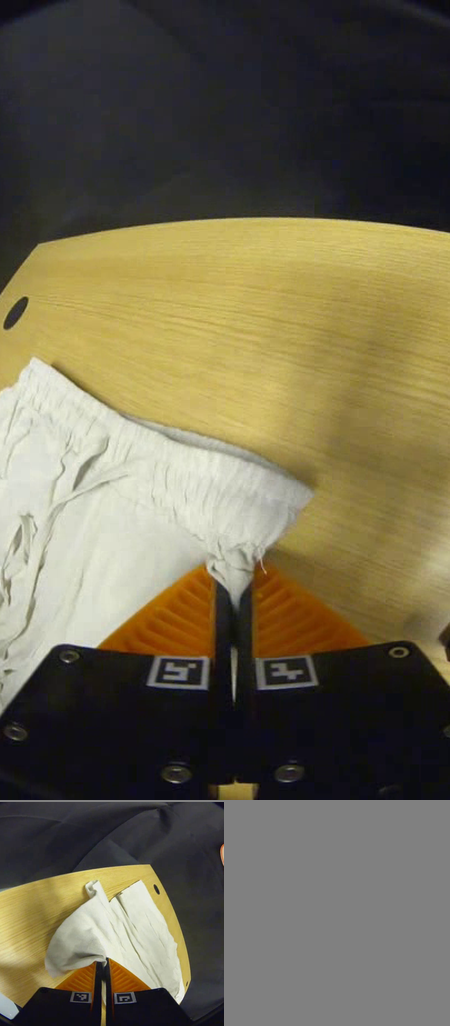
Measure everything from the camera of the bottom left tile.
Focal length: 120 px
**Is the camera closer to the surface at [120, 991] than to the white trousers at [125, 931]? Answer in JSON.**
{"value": true}

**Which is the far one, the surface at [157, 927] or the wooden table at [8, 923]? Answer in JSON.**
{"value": "surface at [157, 927]"}

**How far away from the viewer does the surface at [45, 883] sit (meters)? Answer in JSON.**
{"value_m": 0.162}

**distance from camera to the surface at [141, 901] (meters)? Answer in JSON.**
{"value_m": 0.358}

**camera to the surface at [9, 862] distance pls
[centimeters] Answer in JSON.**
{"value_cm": 32.1}

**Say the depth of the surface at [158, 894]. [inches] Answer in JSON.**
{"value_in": 20.8}

